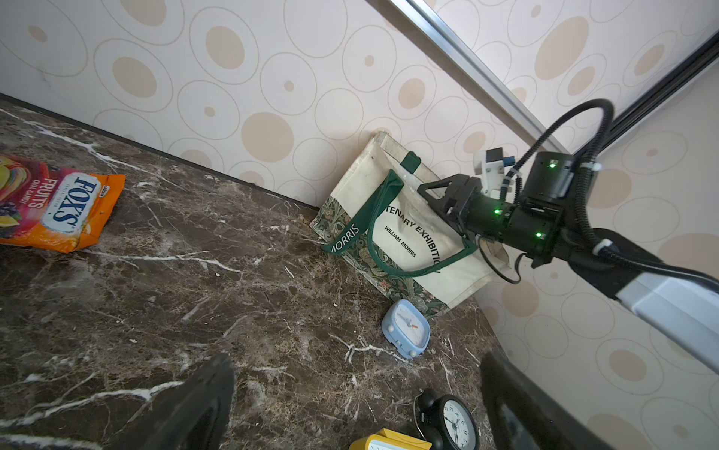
**Question:** If you crop this photo from the top edge downward, is the orange candy packet at [63, 202] the last of the two to be cut away, compared with the blue alarm clock?
**Answer:** no

**Question:** Where should a robot be, right or left of the orange candy packet at [63, 202], to pull it away from the side edge of the picture it's nearest?
**Answer:** right

**Question:** If the box drawn around the blue alarm clock is expanded until it covers the orange candy packet at [63, 202] too, which vertical edge of the box stays where it was, the left or right one?
**Answer:** right

**Question:** If the robot collected items in top-down order as shown in the photo, which of the orange candy packet at [63, 202] or the blue alarm clock would be collected later?
**Answer:** the blue alarm clock

